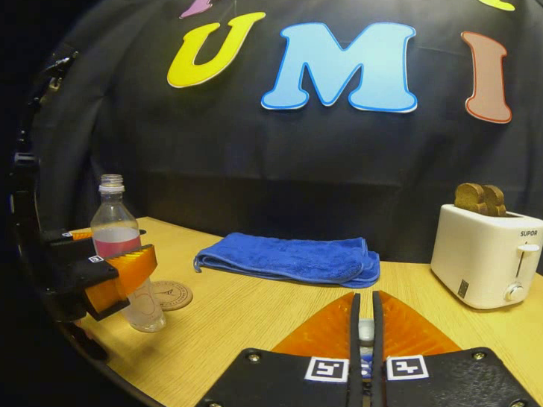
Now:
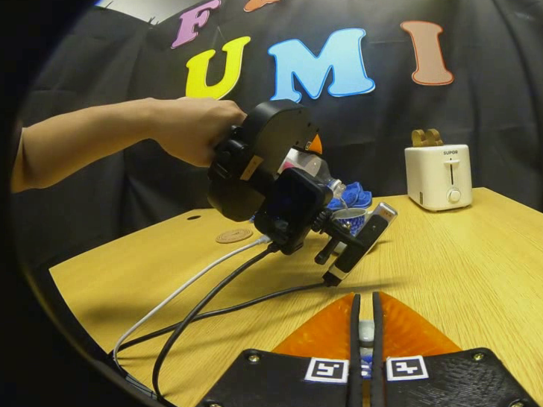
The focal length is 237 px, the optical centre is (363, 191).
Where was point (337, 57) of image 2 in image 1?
[372, 56]
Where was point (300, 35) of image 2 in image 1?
[328, 20]
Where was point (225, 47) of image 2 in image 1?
[232, 21]
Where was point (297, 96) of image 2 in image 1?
[302, 97]
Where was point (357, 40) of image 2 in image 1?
[403, 40]
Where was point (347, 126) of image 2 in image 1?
[365, 156]
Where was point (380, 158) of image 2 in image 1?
[402, 211]
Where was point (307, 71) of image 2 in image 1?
[326, 65]
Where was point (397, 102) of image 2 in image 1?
[440, 135]
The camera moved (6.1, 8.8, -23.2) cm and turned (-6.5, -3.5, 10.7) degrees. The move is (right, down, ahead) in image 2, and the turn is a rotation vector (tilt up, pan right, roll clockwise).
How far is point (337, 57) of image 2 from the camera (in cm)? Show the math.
Match in image 1: (372, 56)
Lens distortion: too large to triangulate
Depth ≈ 66.8 cm
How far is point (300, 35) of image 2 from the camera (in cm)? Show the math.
Match in image 1: (328, 20)
Lens distortion: too large to triangulate
Depth ≈ 65.2 cm
